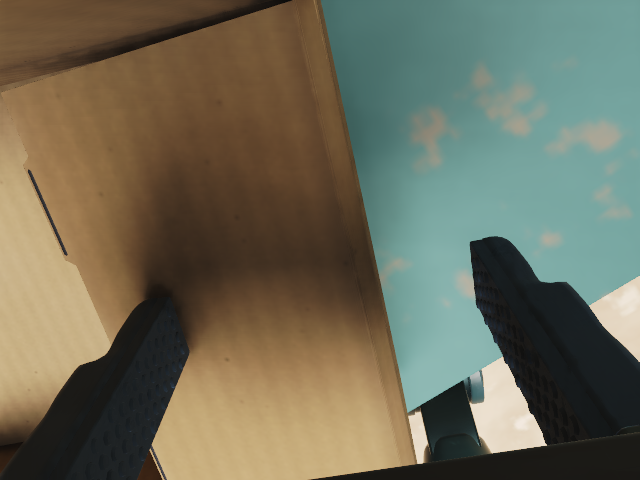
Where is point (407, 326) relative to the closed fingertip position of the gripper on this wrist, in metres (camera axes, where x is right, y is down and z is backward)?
(0.040, 0.023, -0.096)

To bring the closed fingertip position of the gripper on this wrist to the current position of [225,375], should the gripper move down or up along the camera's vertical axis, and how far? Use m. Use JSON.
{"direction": "down", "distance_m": 0.024}

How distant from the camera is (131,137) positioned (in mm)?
135

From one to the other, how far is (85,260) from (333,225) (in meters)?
0.075

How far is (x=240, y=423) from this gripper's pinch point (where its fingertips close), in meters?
0.051

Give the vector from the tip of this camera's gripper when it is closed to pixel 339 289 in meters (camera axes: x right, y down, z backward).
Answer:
(0.004, -0.004, 0.012)

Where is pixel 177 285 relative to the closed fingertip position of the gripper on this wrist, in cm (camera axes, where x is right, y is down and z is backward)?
(-4.1, -0.4, 0.1)

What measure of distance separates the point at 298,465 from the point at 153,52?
0.420ft

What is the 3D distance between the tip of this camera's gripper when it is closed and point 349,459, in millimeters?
53

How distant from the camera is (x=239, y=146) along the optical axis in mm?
129

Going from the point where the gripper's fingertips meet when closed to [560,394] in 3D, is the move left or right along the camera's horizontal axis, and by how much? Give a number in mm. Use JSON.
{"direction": "right", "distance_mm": 39}

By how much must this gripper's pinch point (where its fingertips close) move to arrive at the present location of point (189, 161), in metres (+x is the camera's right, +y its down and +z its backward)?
(-0.034, -0.037, 0.018)

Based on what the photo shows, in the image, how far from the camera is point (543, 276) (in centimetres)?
23.7

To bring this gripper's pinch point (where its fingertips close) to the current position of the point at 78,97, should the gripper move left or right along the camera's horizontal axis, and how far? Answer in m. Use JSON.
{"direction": "left", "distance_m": 0.061}

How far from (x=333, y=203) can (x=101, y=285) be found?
0.249 feet

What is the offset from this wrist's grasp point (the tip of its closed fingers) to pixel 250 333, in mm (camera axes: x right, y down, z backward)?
(-21, 10, 0)

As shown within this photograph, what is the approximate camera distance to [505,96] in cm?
20.8

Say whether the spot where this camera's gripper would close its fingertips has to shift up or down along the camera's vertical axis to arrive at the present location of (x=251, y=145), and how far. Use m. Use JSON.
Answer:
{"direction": "up", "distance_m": 0.040}

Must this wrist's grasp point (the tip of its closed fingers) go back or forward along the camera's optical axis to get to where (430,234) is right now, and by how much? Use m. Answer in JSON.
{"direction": "forward", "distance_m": 0.079}

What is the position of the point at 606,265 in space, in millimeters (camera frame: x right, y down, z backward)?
(126, 11, -234)
